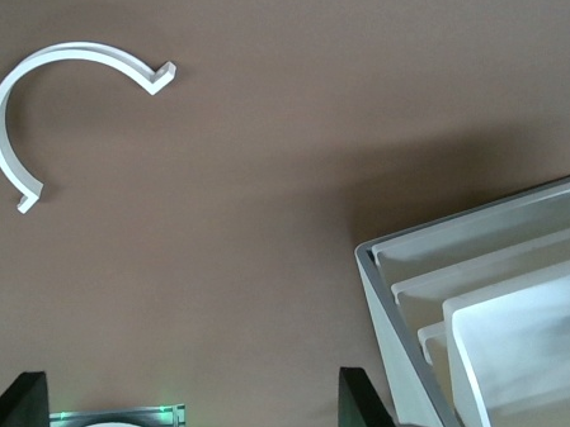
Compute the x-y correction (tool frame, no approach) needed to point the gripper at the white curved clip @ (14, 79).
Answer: 16 centimeters left and 13 centimeters up
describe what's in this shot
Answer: A brown surface seen from a gripper camera, with a white curved clip on the left, several nested white and grey bins on the right, and dark gripper fingers at the bottom edge.
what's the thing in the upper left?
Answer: White C-shaped clip
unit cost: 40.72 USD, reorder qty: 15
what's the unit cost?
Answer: 40.72 USD
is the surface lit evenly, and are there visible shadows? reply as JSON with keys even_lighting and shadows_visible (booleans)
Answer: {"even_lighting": false, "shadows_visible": true}
